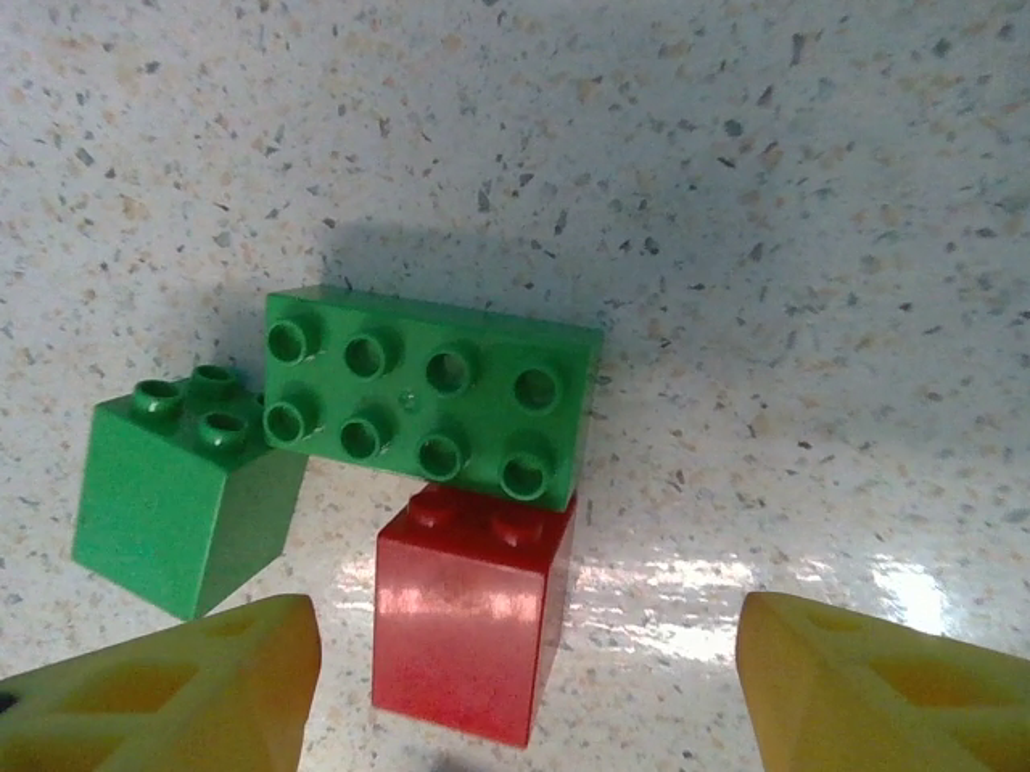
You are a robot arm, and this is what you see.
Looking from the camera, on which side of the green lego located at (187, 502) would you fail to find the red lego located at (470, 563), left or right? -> left
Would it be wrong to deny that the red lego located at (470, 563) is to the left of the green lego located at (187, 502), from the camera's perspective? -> no
